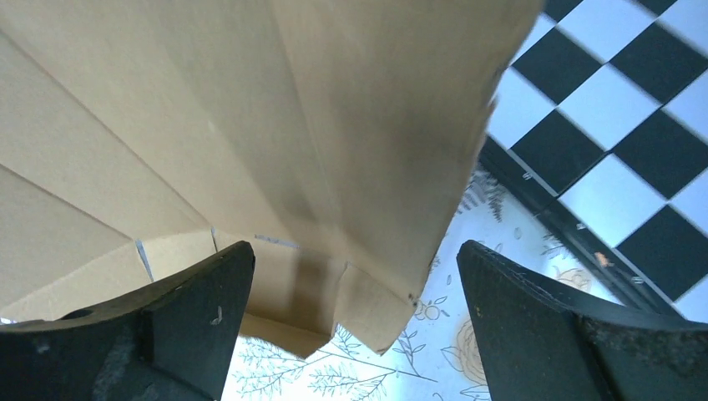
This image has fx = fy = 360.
Question: Estimate the camera's range to the point at (557, 213). (in centimeters)
Answer: 19.0

Question: Estimate the camera's range to the point at (121, 381). (in centimeters)
Answer: 6.7

Question: Estimate the camera's range to the point at (346, 367). (in centimeters)
Answer: 21.8

Question: Estimate the camera's range to the point at (192, 214). (in centimeters)
Answer: 21.9

